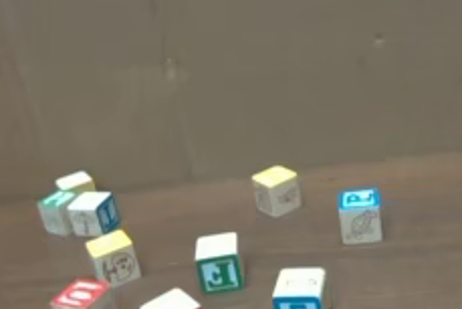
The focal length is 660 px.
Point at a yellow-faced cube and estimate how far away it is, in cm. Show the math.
Location: (109, 249)
Opposite edges: (106, 234), (122, 284)
Size in pixels = √((122 − 106)² + (284 − 234)²) = 52 px
True size ≈ 4.0 cm
Distance from the camera = focal length × true size ÷ size in pixels = 660 × 4.0 ÷ 52 = 50.8 cm
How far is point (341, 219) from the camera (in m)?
0.484
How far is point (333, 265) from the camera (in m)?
0.469
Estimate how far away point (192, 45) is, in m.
0.596
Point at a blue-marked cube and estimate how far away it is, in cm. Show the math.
Location: (303, 303)
Opposite edges: (273, 302), (329, 302)
Size in pixels = 329 − 273 = 56 px
True size ≈ 3.4 cm
Distance from the camera = focal length × true size ÷ size in pixels = 660 × 3.4 ÷ 56 = 40.1 cm
